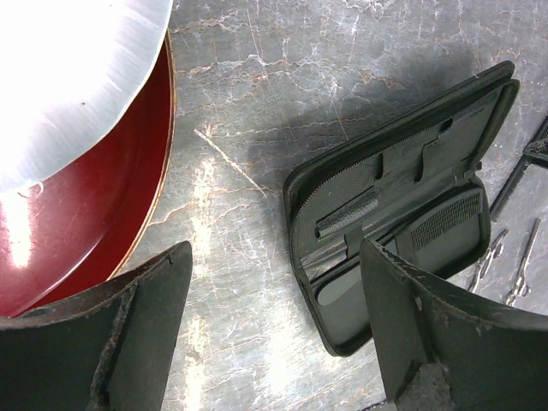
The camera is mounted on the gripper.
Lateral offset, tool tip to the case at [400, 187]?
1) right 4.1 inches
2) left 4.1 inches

1) right 4.1 inches

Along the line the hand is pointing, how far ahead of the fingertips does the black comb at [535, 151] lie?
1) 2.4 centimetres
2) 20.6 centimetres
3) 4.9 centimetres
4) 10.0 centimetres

2) 20.6 centimetres

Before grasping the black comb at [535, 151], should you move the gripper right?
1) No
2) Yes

2) Yes

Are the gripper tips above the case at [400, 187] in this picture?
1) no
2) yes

1) no

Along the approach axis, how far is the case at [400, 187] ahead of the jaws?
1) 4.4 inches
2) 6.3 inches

1) 4.4 inches

